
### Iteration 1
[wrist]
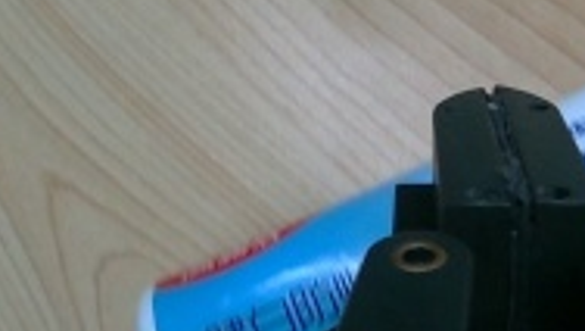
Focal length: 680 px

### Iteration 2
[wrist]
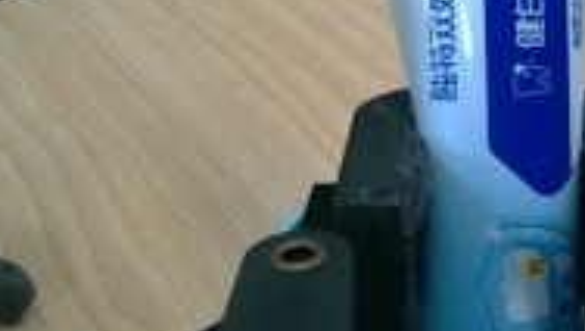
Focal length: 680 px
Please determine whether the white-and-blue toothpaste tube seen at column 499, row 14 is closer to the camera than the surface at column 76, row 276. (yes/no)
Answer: yes
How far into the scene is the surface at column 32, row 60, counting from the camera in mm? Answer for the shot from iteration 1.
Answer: around 218 millimeters
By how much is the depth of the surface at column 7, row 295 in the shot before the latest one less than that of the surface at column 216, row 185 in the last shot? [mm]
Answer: 90 millimeters
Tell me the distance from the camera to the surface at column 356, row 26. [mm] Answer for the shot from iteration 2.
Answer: around 329 millimeters
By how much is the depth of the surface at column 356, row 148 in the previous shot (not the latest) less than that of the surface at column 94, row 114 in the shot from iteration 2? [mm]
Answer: 149 millimeters
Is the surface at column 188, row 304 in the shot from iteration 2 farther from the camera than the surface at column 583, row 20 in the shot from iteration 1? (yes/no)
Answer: yes
